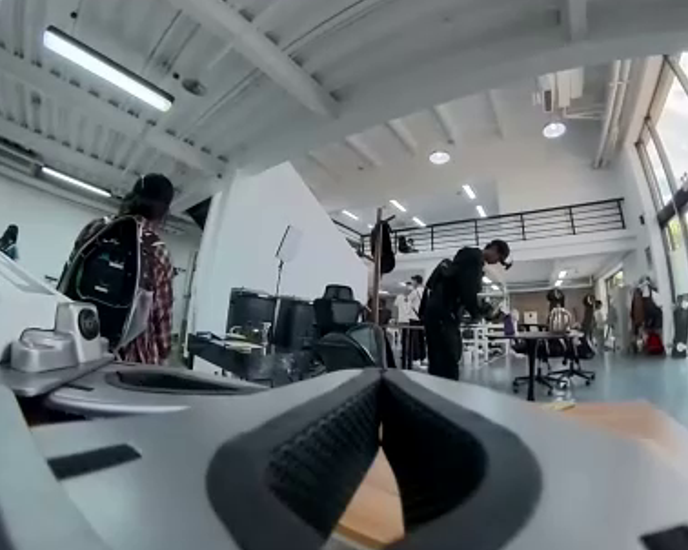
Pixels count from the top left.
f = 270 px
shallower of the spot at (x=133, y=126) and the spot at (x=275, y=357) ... The spot at (x=275, y=357).
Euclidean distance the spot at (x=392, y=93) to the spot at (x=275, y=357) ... 2.07 metres.
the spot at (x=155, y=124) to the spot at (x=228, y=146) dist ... 0.90 metres.
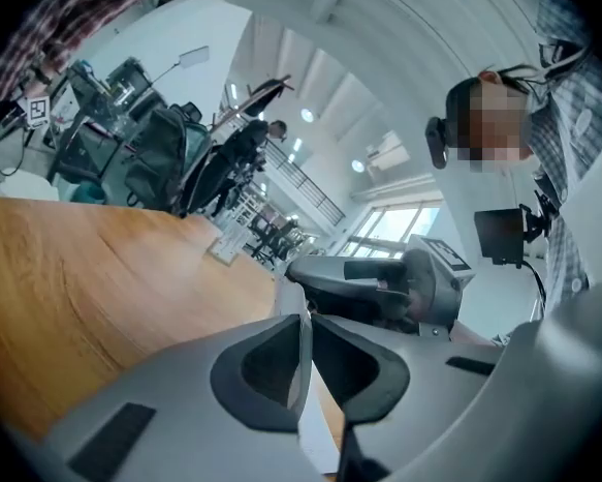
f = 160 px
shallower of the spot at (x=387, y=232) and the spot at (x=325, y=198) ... The spot at (x=387, y=232).
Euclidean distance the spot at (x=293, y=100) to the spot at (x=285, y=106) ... 0.37 metres.
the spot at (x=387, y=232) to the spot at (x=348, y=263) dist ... 5.08 metres.
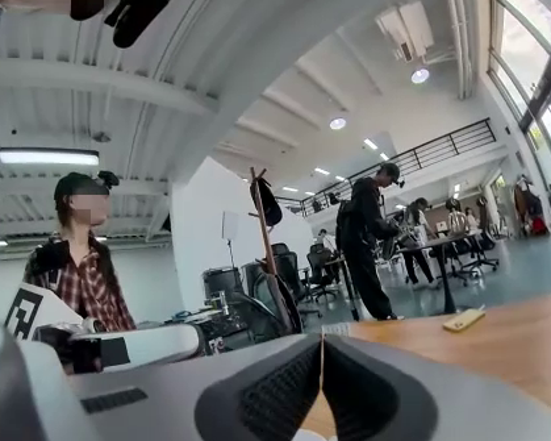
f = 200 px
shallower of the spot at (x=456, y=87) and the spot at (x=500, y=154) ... The spot at (x=500, y=154).
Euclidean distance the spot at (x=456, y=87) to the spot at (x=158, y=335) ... 6.86 metres.
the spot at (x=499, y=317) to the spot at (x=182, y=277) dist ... 3.40 metres.
